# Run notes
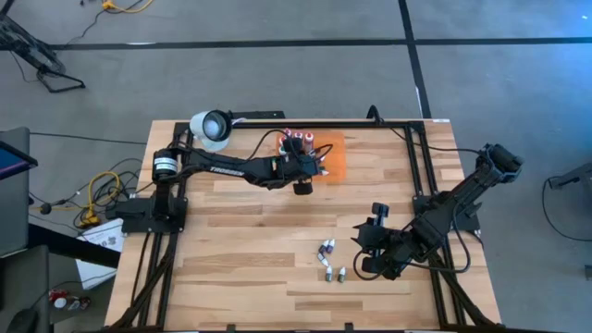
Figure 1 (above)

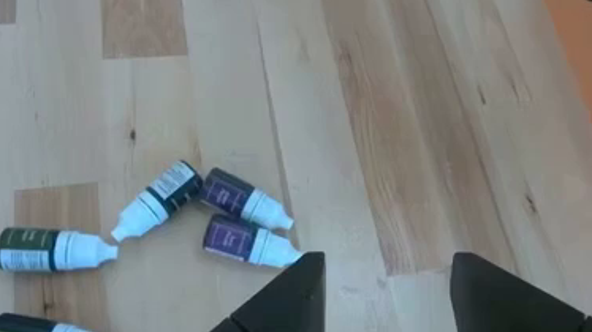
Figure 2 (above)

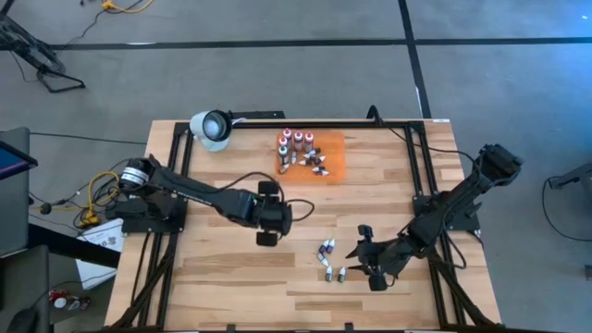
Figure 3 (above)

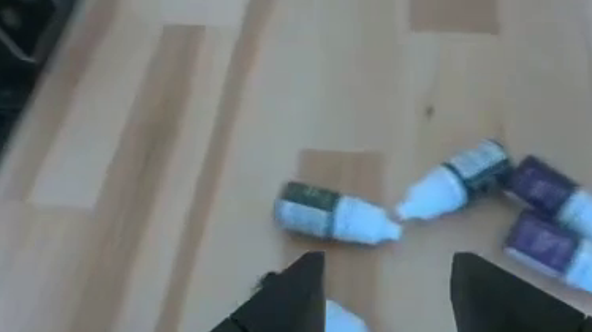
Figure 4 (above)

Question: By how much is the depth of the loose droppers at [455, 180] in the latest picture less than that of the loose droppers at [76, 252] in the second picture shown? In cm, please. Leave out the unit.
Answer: 4.4

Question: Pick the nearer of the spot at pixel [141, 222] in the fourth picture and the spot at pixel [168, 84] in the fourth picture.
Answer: spot at pixel [141, 222] in the fourth picture

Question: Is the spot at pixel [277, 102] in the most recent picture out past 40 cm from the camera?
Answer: nope

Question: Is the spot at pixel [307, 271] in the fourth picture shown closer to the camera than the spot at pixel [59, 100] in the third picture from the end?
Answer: yep

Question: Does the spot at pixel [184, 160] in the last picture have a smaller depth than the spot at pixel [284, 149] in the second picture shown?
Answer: yep

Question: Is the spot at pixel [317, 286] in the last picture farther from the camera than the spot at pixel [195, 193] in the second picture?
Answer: nope

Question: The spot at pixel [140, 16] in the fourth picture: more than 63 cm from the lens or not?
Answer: nope

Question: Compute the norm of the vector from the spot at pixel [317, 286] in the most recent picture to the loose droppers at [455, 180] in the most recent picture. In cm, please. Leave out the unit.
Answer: 12.1

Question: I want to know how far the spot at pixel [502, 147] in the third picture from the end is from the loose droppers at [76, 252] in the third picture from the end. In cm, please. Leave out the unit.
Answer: 24.6

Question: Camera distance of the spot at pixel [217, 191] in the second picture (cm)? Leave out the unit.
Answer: 25.8

